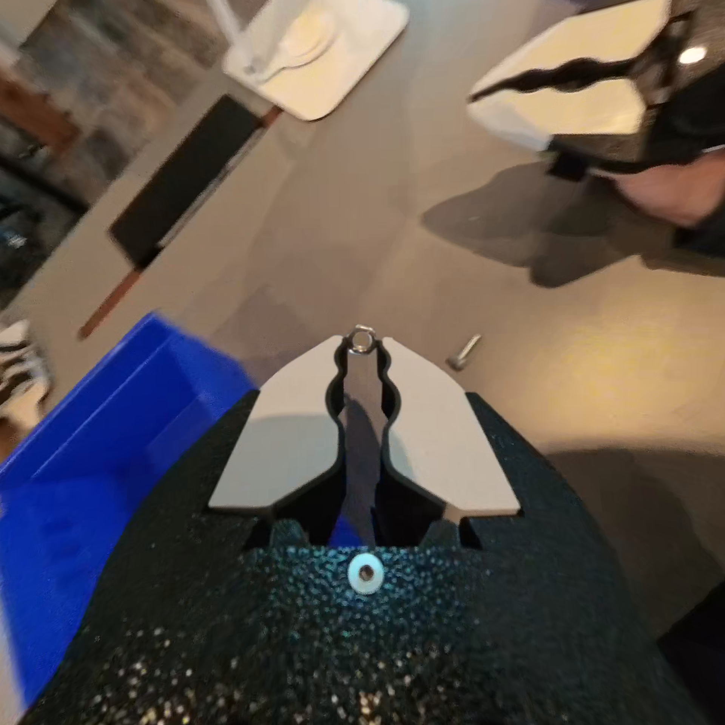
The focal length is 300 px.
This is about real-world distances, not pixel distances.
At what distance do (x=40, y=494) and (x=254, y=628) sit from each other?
364 millimetres

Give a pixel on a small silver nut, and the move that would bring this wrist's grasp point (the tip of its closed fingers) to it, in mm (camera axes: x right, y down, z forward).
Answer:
(362, 340), offset (0, -1, -4)

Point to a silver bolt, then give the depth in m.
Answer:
(465,352), 0.259 m

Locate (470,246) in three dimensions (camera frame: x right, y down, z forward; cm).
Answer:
(9.9, -10.7, 28.0)

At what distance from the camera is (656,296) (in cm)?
23.0

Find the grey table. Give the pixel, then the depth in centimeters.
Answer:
[353, 235], 31.8 centimeters

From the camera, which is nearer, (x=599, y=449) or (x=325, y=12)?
(x=599, y=449)

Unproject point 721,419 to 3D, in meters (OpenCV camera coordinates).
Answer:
(0.242, 0.038, 0.206)

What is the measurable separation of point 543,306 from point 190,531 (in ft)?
0.910

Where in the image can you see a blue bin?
(98,431)

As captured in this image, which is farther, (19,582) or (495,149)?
(495,149)

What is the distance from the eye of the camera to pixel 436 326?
274mm

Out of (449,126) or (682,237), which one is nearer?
(682,237)

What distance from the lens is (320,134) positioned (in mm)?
358

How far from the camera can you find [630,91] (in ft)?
0.527

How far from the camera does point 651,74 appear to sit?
0.159 metres

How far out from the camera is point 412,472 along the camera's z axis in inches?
2.79

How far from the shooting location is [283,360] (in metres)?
0.312

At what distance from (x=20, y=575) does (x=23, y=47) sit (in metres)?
3.923

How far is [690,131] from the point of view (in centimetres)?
15.3

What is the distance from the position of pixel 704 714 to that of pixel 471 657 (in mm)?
262
